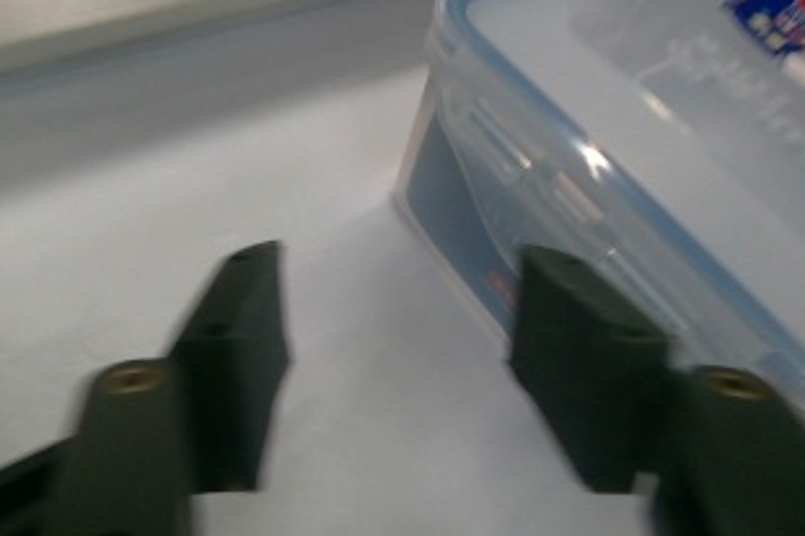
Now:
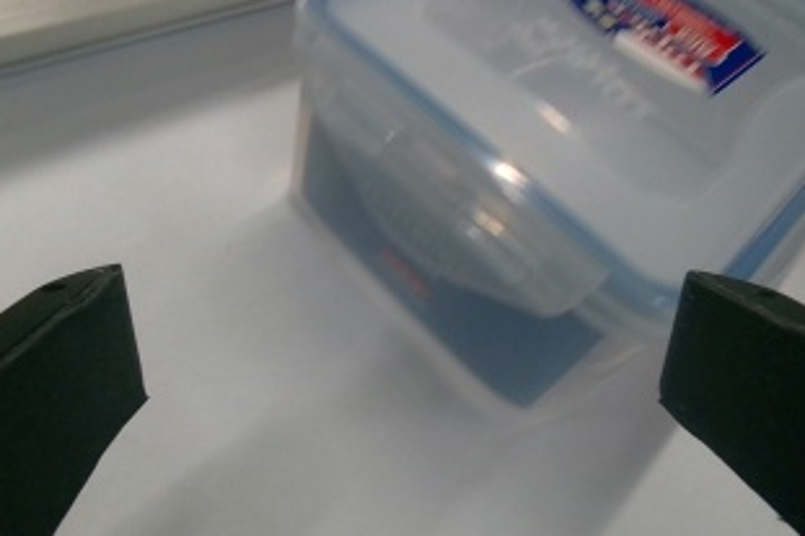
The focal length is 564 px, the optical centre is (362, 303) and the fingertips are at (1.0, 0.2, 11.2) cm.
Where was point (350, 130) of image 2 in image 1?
[483, 152]
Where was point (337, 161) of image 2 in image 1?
[460, 179]
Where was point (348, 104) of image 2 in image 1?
[484, 124]
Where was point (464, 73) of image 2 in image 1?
[616, 100]
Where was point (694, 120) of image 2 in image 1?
out of view
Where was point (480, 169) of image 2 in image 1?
[630, 216]
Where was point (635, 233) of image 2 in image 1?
[801, 302]
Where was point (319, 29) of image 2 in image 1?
[460, 40]
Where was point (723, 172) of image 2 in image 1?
out of view
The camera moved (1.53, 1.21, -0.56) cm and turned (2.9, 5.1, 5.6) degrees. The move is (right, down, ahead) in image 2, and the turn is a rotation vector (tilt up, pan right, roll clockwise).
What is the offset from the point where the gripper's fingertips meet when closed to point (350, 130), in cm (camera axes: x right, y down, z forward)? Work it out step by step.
In image 1: (483, 152)
Lens distortion: small
With the camera's turn undone = (483, 152) rotated by (-2.9, -5.1, -5.6) degrees = (417, 176)
Parallax in x = 417 - 350 = 67 px
Pixels from centre = 417 - 362 = 55 px
Depth = (focal length · move right - pixels from centre · move ahead) / parallax = (564 · 1.53 - 55 · (-0.56)) / 67 = (862.92 - (-30.8)) / 67 = 893.72 / 67 = 13.3 cm
Right of the camera = (x - centre x) · depth / focal length = (350 - 362) · 13.3 / 564 = -0.3 cm
Down from the camera = (y - centre y) · depth / focal length = (130 - 303) · 13.3 / 564 = -4.1 cm
From the fingertips = (right, down, depth) - fingertips = (-0.3, -4.1, 13.3) - (1.0, 0.2, 11.2) = (-1.3, -4.3, 2.1) cm
Would closing now pinch that exact spot? no
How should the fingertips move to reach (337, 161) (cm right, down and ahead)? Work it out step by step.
In image 1: (460, 179)
Lens distortion: small
With the camera's turn undone = (460, 179) rotated by (-2.9, -5.1, -5.6) degrees = (397, 203)
Parallax in x = 397 - 337 = 60 px
Pixels from centre = 397 - 362 = 35 px
Depth = (focal length · move right - pixels from centre · move ahead) / parallax = (564 · 1.53 - 35 · (-0.56)) / 60 = (862.92 - (-19.6)) / 60 = 882.52 / 60 = 14.7 cm
Right of the camera = (x - centre x) · depth / focal length = (337 - 362) · 14.7 / 564 = -0.7 cm
Down from the camera = (y - centre y) · depth / focal length = (161 - 303) · 14.7 / 564 = -3.7 cm
From the fingertips = (right, down, depth) - fingertips = (-0.7, -3.7, 14.7) - (1.0, 0.2, 11.2) = (-1.7, -3.9, 3.5) cm
Would closing now pinch that exact spot? no
